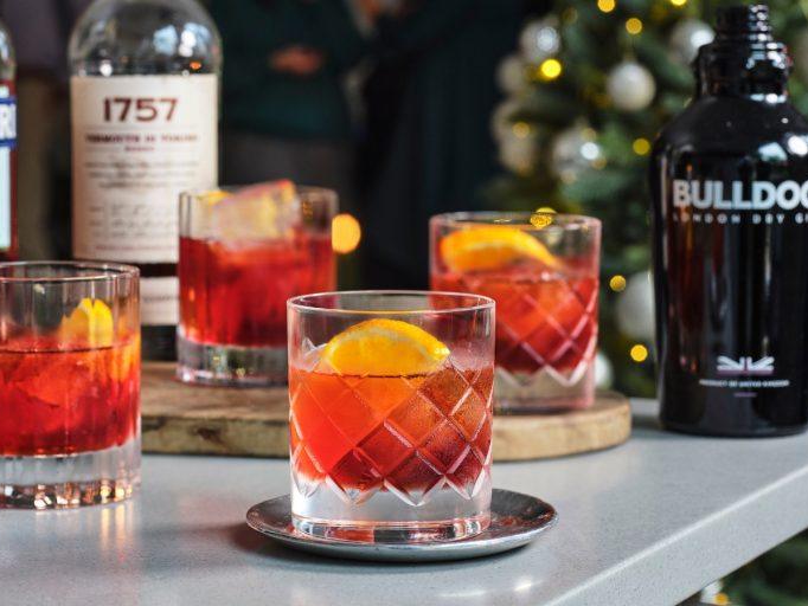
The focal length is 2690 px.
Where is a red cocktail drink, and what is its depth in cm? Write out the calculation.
Pixel: (528, 298)
Opposite edges: (491, 213), (577, 407)
Apparent span = sqrt((577 - 491)^2 + (407 - 213)^2) = 212 px
True span: about 10.4 cm
Distance from the camera = focal length * true span / apparent span = 2690 * 10.4 / 212 = 132.0 cm
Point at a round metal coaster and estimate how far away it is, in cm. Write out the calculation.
Pixel: (489, 542)
Opposite edges: (249, 524), (557, 520)
Apparent span = sqrt((557 - 249)^2 + (524 - 520)^2) = 308 px
True span: about 12.4 cm
Distance from the camera = focal length * true span / apparent span = 2690 * 12.4 / 308 = 108.3 cm
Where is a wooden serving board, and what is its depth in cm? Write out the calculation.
Pixel: (268, 420)
Opposite edges: (141, 413), (628, 432)
Apparent span = sqrt((628 - 141)^2 + (432 - 413)^2) = 487 px
True span: about 23.3 cm
Distance from the camera = focal length * true span / apparent span = 2690 * 23.3 / 487 = 128.7 cm
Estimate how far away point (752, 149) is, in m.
1.281
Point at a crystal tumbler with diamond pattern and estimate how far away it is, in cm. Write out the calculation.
Pixel: (391, 414)
Opposite edges: (391, 291), (393, 541)
Apparent span = sqrt((393 - 391)^2 + (541 - 291)^2) = 250 px
True span: about 10.1 cm
Distance from the camera = focal length * true span / apparent span = 2690 * 10.1 / 250 = 108.7 cm
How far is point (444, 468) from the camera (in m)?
1.085
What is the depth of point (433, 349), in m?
1.085
